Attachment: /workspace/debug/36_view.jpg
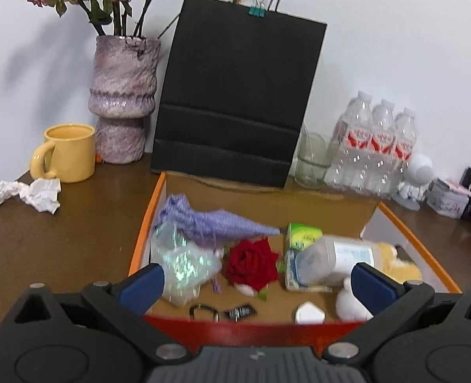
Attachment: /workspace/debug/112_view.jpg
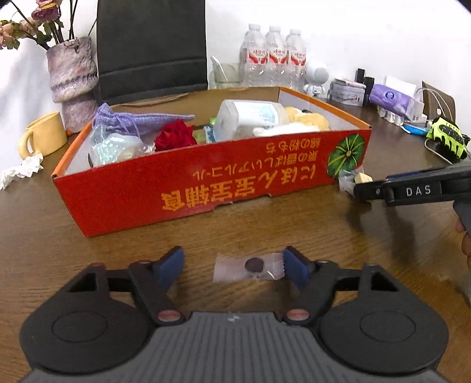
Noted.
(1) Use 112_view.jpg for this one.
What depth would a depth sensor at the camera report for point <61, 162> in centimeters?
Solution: ~14.8 cm
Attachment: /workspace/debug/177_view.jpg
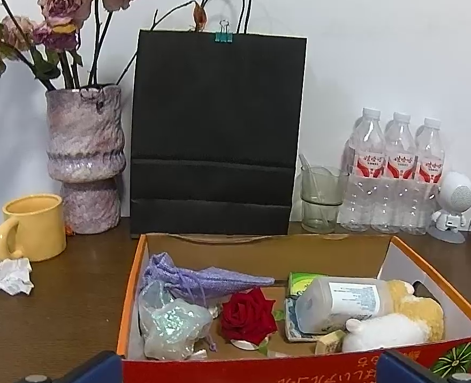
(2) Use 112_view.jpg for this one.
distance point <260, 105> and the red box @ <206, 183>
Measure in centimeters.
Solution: ~13.7 cm
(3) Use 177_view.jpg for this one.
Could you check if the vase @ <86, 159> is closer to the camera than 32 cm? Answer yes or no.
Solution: No
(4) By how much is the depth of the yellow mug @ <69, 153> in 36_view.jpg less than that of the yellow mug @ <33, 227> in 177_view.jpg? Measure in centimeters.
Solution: 10.2 cm
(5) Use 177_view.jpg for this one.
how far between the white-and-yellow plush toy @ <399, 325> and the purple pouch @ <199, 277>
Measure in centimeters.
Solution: ~20.0 cm
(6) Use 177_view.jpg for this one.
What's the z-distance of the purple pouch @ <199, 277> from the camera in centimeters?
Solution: ~37.6 cm
